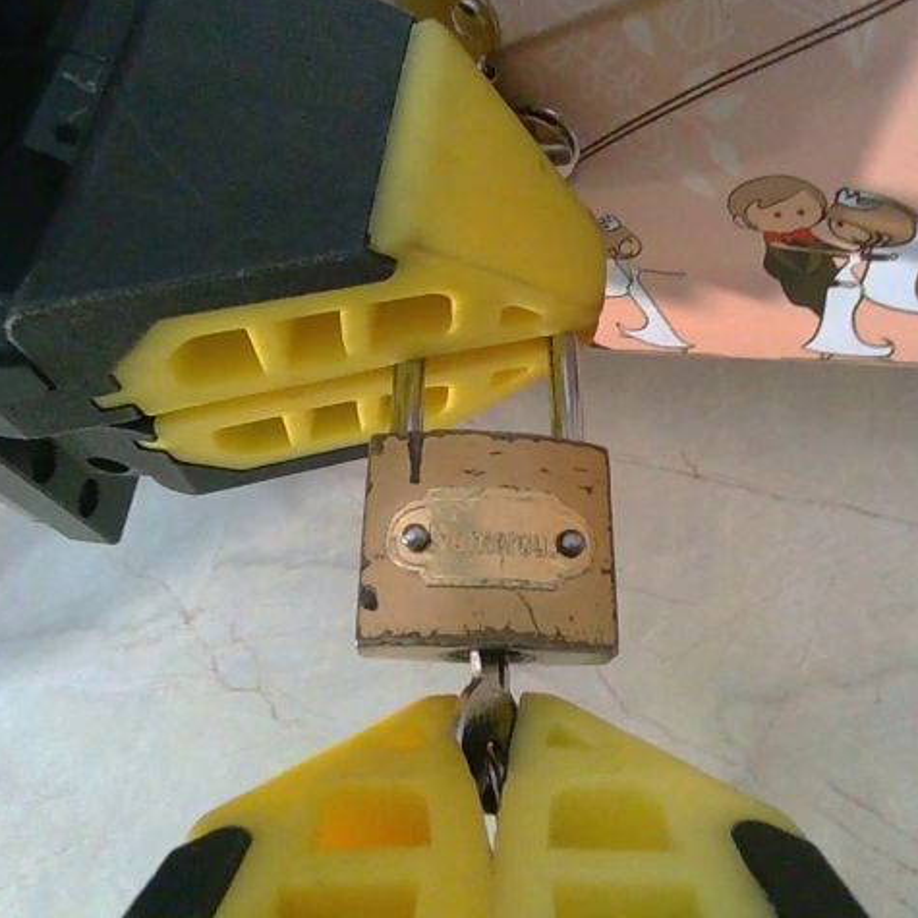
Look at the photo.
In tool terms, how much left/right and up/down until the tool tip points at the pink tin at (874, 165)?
right 5cm / up 6cm
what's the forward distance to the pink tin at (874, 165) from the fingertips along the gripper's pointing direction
4cm
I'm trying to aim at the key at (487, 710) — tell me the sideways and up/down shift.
left 0cm / up 1cm
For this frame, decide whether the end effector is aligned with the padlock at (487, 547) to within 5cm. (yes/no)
yes
